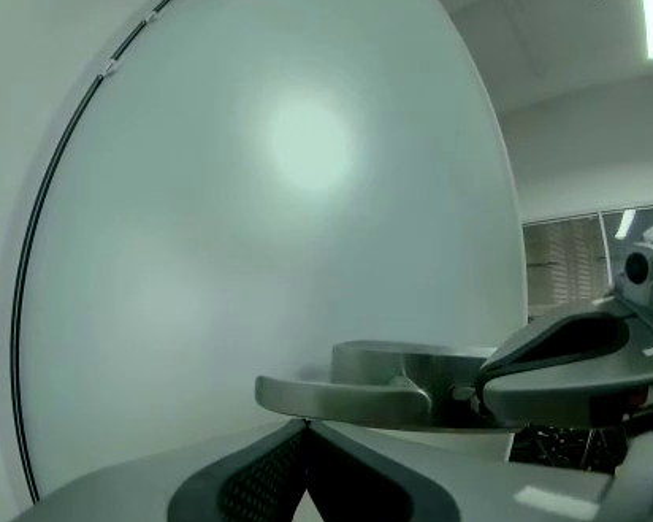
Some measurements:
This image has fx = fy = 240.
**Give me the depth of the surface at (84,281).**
Around 17.4 cm.

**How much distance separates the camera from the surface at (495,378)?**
Approximately 9.8 cm.

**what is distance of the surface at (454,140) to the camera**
About 35.1 cm.

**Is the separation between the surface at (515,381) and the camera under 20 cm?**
Yep

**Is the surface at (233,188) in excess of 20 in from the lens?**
Nope

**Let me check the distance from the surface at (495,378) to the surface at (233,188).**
About 26.3 cm.

